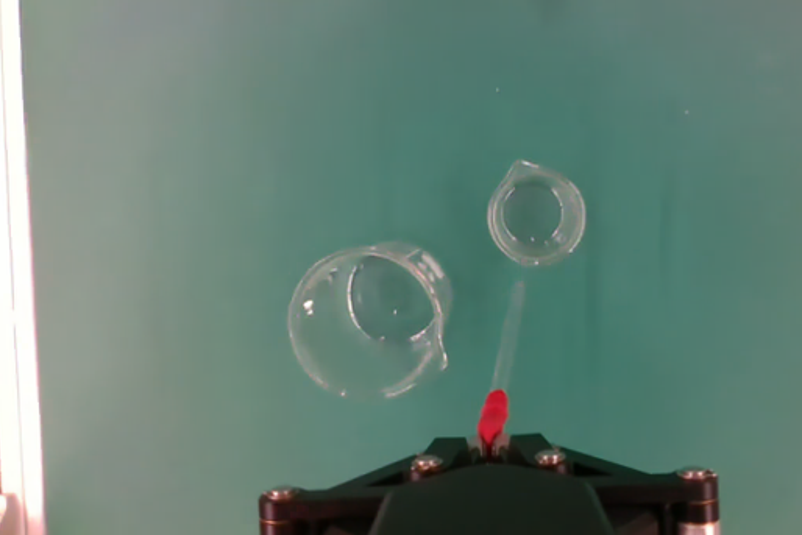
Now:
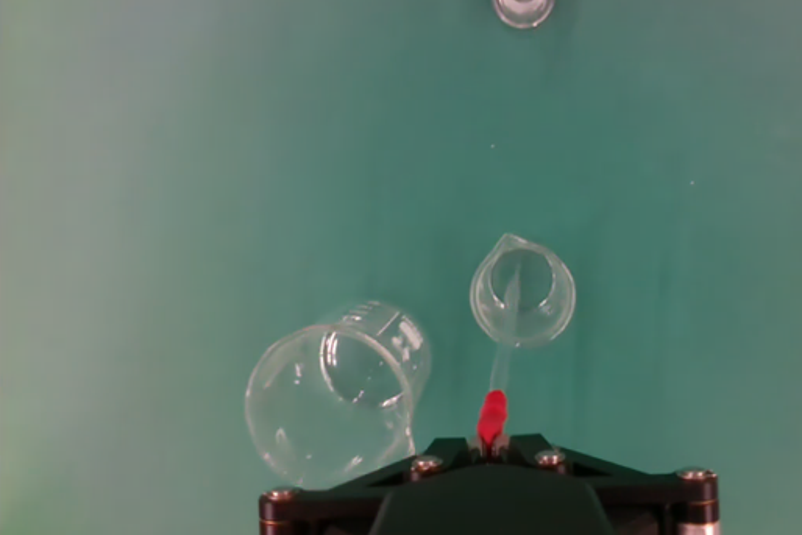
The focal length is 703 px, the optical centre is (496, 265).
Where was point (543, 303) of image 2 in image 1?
[555, 233]
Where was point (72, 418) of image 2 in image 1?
[113, 372]
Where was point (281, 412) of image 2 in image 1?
[313, 351]
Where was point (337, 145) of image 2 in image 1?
[350, 92]
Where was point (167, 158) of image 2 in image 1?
[190, 115]
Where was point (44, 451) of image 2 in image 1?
[87, 406]
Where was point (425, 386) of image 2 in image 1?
[447, 316]
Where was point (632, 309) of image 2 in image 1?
[638, 229]
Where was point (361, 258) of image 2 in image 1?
[379, 198]
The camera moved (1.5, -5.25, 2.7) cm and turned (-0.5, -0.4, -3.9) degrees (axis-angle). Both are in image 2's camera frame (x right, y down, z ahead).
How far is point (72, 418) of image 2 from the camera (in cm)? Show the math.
In image 1: (113, 372)
Lens distortion: small
Corrected for the turn = (113, 372) rotated by (0.5, 0.4, 3.9) degrees = (114, 339)
Parallax in y = 339 - 418 = -79 px
Pixels from centre = 339 - 265 = 74 px
Depth = (focal length * move down - pixels from centre * move ahead) / parallax = (703 * (-5.25) - 74 * 2.7) / (-79) = (-3690.75 - 199.8) / (-79) = -3890.55 / (-79) = 49.2 cm
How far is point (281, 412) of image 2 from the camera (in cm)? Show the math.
In image 1: (313, 351)
Lens distortion: small
Corrected for the turn = (313, 351) rotated by (0.5, 0.4, 3.9) degrees = (313, 332)
Parallax in y = 332 - 412 = -80 px
Pixels from centre = 332 - 265 = 67 px
Depth = (focal length * move down - pixels from centre * move ahead) / parallax = (703 * (-5.25) - 67 * 2.7) / (-80) = (-3690.75 - 180.9) / (-80) = -3871.65 / (-80) = 48.4 cm
